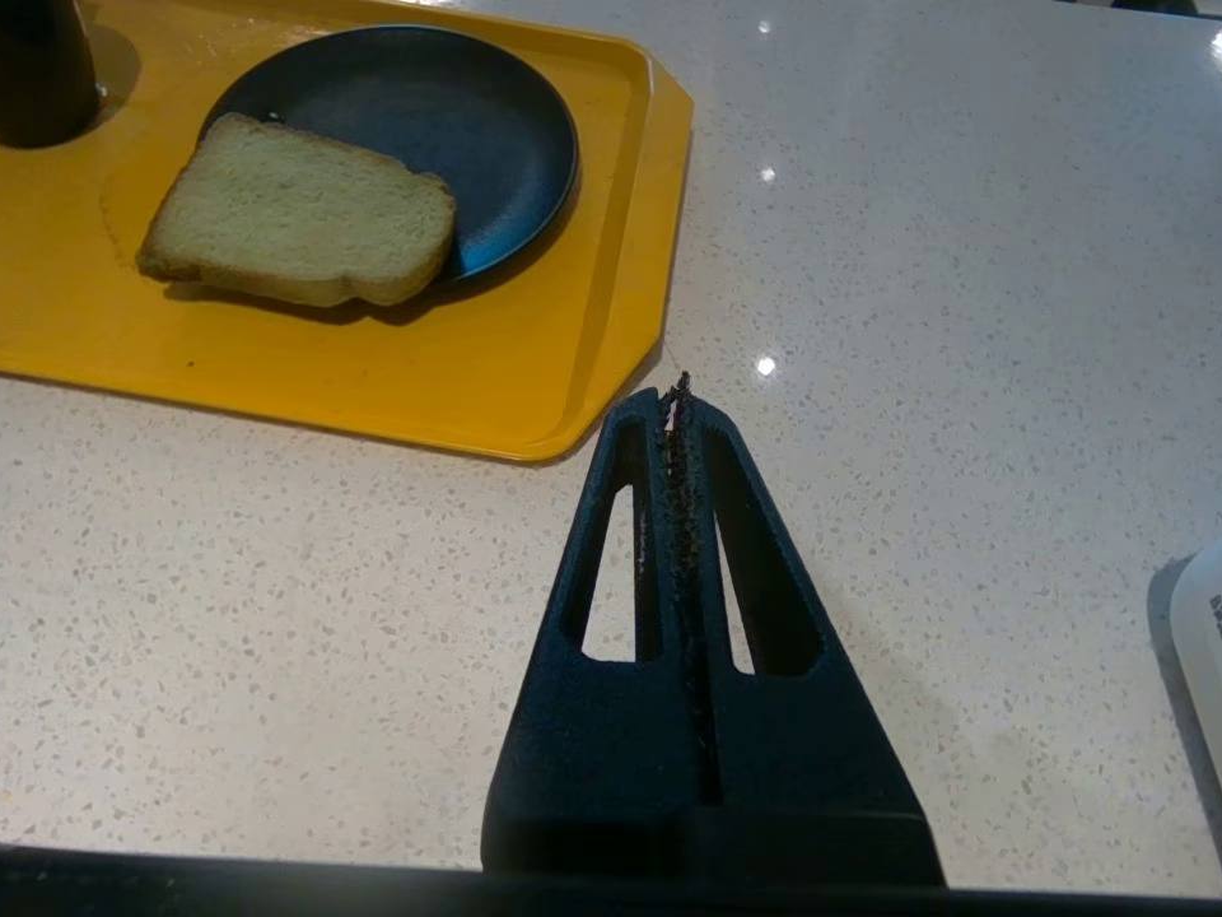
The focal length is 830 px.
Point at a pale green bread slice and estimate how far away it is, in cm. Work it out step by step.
Location: (297, 220)
Opposite edges: (171, 189), (442, 262)
Apparent span = sqrt((442 - 171)^2 + (262 - 189)^2) = 281 px
Real span: about 13.9 cm
Depth = focal length * real span / apparent span = 830 * 13.9 / 281 = 41.1 cm
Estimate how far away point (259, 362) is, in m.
0.392
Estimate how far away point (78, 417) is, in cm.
37.4
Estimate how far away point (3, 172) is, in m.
0.445
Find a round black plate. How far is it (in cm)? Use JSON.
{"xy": [421, 93], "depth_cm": 47.8}
